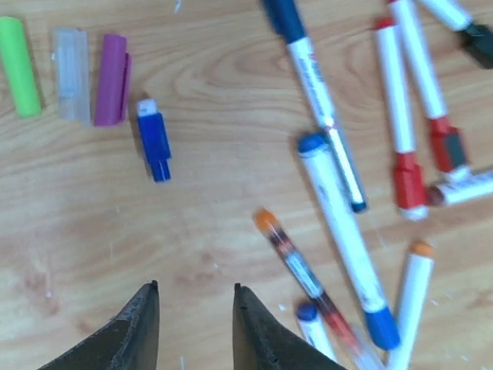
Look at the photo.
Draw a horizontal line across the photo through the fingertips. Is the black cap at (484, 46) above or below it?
Above
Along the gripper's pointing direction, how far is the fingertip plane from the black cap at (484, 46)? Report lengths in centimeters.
Approximately 15.6 centimeters
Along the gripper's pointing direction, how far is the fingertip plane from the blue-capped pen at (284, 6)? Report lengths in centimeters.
Approximately 14.5 centimeters
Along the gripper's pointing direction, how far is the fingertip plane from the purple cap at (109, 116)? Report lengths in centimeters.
Approximately 10.2 centimeters
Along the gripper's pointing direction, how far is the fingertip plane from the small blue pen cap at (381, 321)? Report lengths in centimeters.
Approximately 5.7 centimeters
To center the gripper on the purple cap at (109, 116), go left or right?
Left
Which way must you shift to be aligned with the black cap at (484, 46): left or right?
Right
